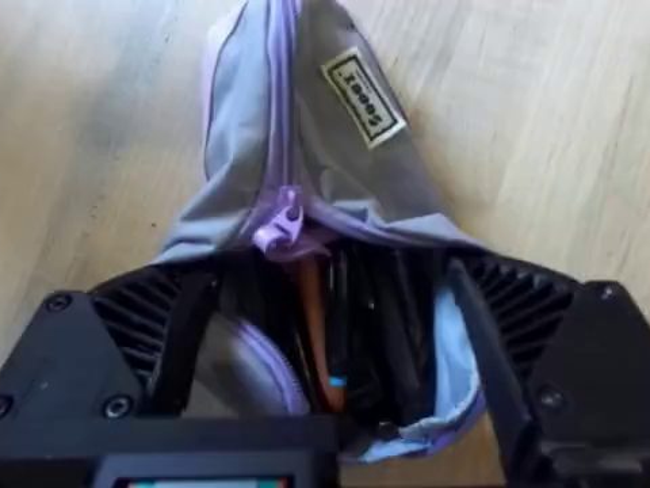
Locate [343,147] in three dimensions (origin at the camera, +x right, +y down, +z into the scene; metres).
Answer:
(0.007, -0.039, 0.199)

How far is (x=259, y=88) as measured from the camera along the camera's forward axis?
7.41 inches

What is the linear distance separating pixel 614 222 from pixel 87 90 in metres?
0.272

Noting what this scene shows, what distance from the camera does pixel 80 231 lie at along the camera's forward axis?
0.246 metres

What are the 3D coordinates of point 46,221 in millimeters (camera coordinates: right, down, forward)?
(-138, -11, 246)

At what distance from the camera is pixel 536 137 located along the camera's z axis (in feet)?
0.812

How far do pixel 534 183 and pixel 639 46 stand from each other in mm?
89

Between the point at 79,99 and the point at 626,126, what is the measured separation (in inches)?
10.84

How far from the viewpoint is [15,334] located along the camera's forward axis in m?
0.245

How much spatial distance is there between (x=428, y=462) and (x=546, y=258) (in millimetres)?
116

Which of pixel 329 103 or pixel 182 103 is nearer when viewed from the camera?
pixel 329 103

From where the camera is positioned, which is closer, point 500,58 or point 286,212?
point 286,212

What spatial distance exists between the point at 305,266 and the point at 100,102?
0.466 ft

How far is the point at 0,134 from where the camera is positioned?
0.248m

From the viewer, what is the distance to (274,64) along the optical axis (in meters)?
0.188

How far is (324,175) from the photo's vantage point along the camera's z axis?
0.191 m

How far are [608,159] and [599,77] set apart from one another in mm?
42

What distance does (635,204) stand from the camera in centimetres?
24.7

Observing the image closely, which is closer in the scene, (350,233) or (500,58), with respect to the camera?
(350,233)

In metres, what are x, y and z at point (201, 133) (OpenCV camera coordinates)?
(-0.062, -0.055, 0.247)

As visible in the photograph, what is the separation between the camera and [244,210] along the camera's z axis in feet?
0.612
